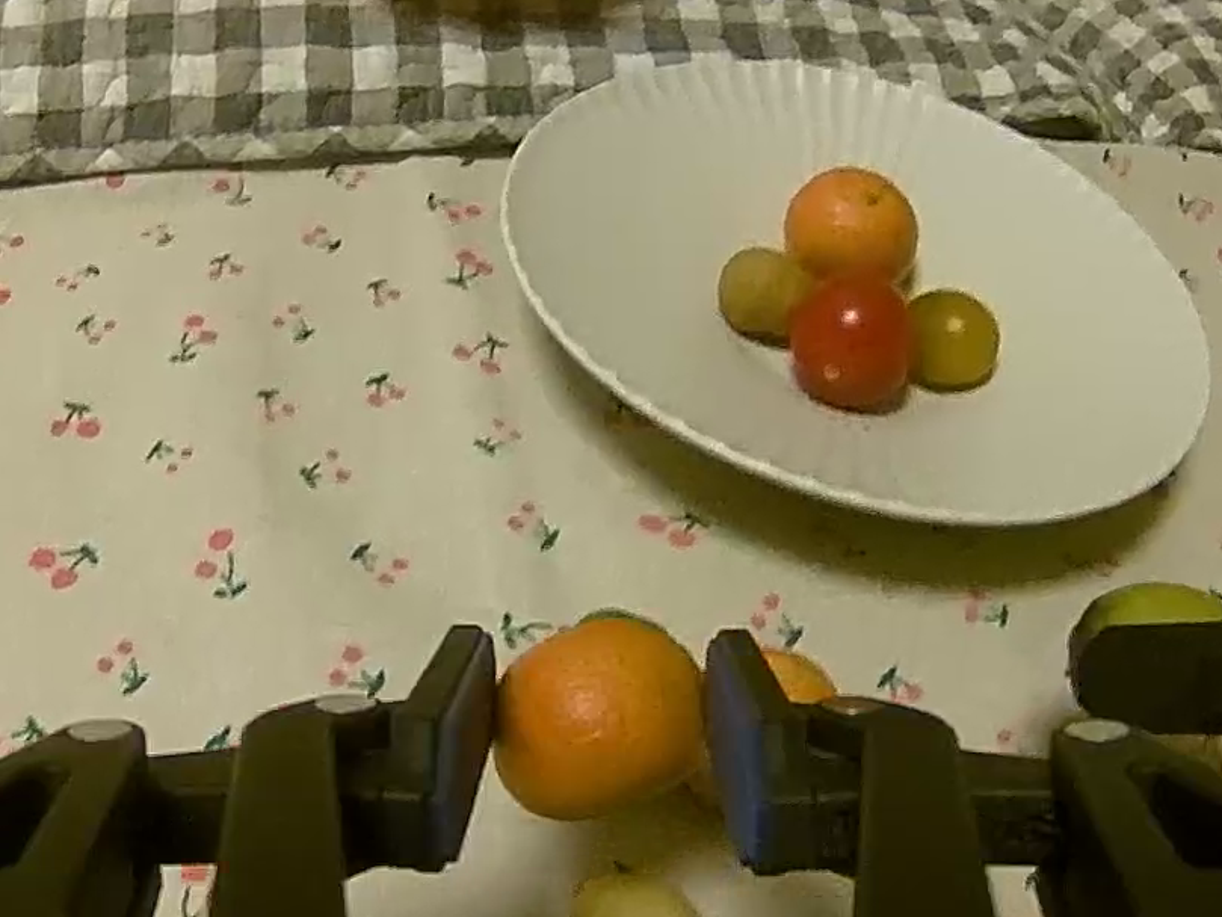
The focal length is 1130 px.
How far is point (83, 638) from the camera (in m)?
0.23
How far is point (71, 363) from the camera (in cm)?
29.0
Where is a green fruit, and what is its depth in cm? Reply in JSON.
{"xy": [956, 333], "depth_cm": 31.3}
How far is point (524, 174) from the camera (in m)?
0.32
